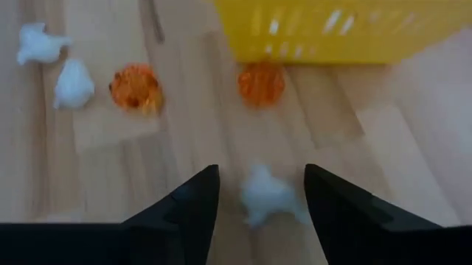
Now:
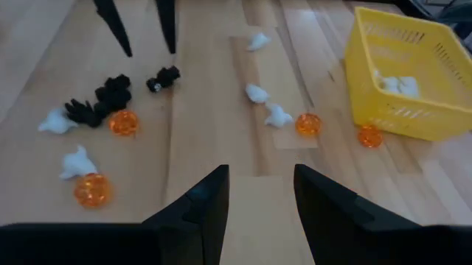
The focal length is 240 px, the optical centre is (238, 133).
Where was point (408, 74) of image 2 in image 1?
out of view
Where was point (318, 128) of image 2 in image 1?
[146, 93]
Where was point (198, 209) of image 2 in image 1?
on the gripper
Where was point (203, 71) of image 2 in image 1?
out of view
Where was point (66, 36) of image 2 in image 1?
out of view
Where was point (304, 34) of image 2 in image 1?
out of view
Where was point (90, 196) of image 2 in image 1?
out of view
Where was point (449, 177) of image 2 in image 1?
[412, 132]
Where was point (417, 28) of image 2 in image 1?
out of view
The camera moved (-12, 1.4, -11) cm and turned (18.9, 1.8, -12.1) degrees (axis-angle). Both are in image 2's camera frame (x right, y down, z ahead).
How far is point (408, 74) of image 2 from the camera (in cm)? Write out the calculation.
Same point in image 1: out of view, so can't triangulate
Estimated depth ≈ 30.5 cm
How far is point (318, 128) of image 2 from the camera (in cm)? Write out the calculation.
Same point in image 1: (146, 93)
Lens distortion: small
Corrected for the turn = (146, 93) rotated by (-18.9, -1.8, 12.1) degrees = (141, 153)
Parallax in x = 141 − 318 = -177 px
Pixels from centre = 141 − 238 = -97 px
Depth = (focal length × move right − pixels from centre × move ahead) ÷ parallax = (240 × (-12) − (-97) × (-11)) ÷ (-177) = (-2880 − 1067) ÷ (-177) = -3947 ÷ (-177) = 22.3 cm
